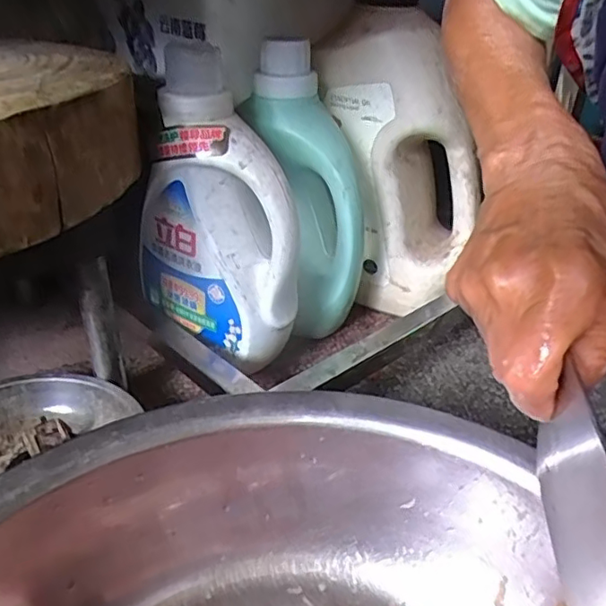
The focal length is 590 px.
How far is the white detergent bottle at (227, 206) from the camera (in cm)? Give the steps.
Endpoints: (217, 48), (217, 349)
Real size ≈ 26.9 cm
Size in pixels = 349 − 48 = 301 px
Distance = focal length × real size ÷ size in pixels = 590 × 26.9 ÷ 301 = 52.7 cm
